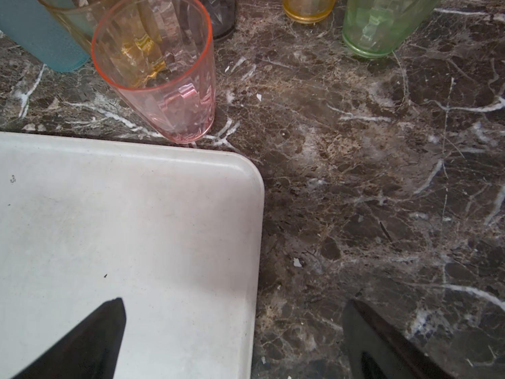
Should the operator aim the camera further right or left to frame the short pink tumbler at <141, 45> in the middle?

left

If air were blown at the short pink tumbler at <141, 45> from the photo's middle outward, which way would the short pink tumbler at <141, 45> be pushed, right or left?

left

